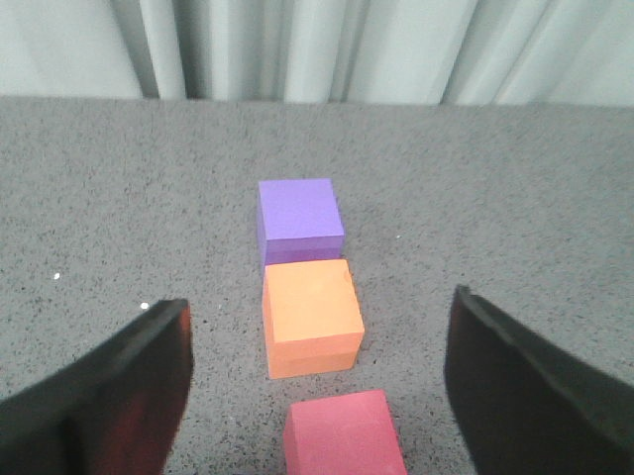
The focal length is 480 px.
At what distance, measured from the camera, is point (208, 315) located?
0.379 meters

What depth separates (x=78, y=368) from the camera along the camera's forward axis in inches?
3.01

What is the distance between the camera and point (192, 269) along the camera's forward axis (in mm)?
403

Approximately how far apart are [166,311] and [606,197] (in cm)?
54.8

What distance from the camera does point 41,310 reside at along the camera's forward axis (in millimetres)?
365

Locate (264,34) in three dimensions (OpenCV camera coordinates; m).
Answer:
(-0.060, -0.203, 0.547)

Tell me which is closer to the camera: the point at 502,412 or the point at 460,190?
the point at 502,412

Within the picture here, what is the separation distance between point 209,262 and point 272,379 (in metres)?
0.114

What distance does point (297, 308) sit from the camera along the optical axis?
0.325 meters

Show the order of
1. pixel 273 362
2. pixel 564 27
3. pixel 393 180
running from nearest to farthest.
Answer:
pixel 273 362
pixel 393 180
pixel 564 27

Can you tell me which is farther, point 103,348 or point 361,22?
point 361,22

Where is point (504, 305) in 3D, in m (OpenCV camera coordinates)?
(0.161, 0.077, 0.420)

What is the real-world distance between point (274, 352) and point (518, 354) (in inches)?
10.00

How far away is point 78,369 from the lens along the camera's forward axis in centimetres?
7.6

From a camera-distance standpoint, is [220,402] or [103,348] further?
[220,402]

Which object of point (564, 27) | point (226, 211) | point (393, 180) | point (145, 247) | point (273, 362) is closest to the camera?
point (273, 362)

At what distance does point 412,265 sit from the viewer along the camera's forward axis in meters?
0.435

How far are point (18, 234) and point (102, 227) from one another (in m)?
0.064

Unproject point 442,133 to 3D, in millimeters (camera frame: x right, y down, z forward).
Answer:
(144, -95, 562)

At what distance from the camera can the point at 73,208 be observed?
1.405 feet

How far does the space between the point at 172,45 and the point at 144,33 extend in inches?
1.46

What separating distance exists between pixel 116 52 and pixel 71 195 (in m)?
0.158

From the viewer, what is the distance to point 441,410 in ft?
1.162
